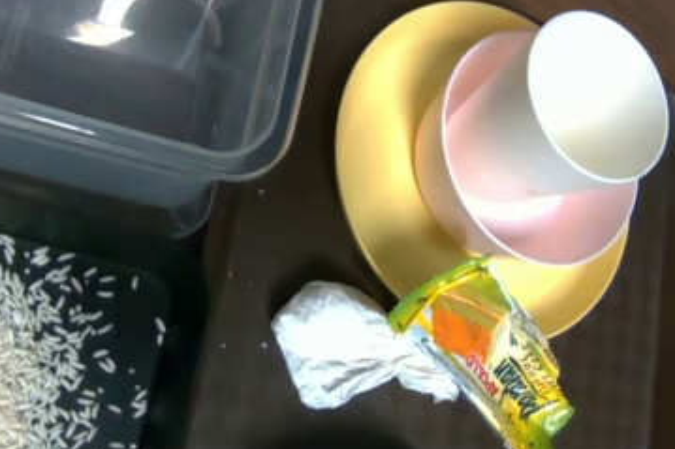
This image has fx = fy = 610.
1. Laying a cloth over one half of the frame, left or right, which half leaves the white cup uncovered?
left
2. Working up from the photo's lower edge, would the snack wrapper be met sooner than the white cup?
yes
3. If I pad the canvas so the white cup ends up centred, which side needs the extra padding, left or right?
right
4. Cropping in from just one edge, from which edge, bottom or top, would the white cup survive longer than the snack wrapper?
bottom
